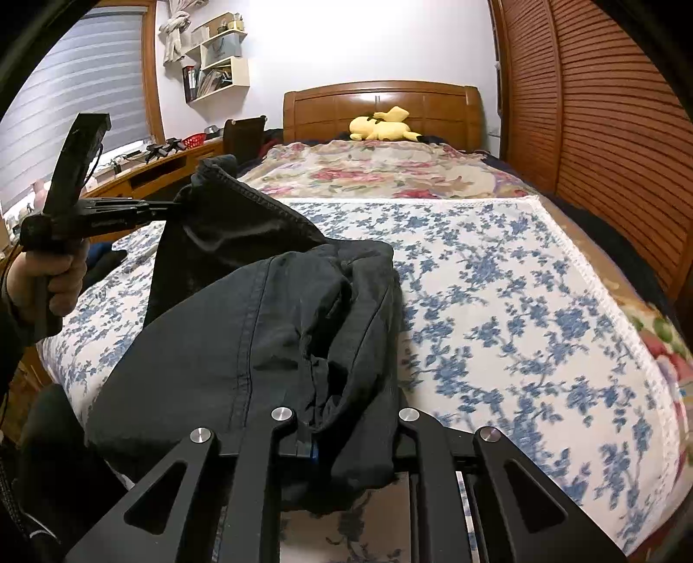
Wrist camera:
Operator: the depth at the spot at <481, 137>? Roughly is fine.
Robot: roughly 1.73m
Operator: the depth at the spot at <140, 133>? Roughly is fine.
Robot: roughly 1.41m
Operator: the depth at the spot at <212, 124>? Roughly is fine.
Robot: roughly 2.01m
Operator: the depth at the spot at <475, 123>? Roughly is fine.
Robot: roughly 1.65m
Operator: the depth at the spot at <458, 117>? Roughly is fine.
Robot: roughly 1.66m
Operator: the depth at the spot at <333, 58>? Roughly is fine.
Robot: roughly 1.59m
